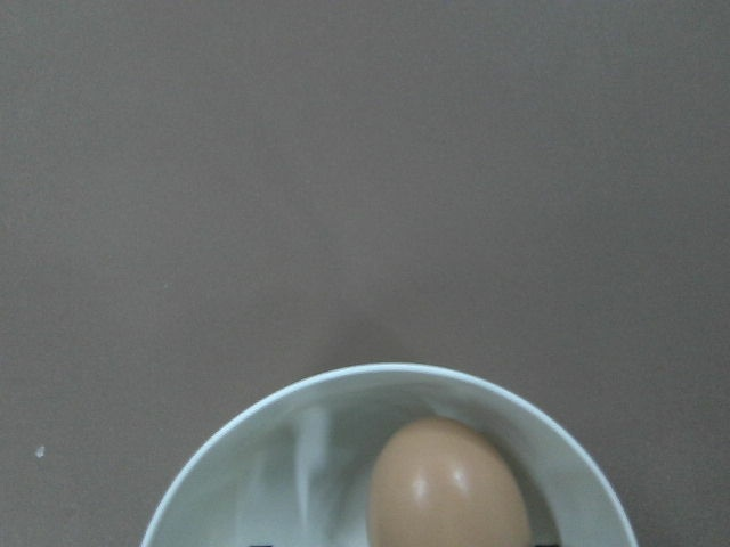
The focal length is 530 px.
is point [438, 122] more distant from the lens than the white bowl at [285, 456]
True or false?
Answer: True
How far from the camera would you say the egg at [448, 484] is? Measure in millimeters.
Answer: 137 mm
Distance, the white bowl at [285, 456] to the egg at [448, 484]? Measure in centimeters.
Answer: 5.0 cm
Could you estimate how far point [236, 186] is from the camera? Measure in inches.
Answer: 7.1 in
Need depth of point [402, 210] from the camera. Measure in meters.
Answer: 0.182 m
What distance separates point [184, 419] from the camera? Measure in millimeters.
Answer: 172 mm
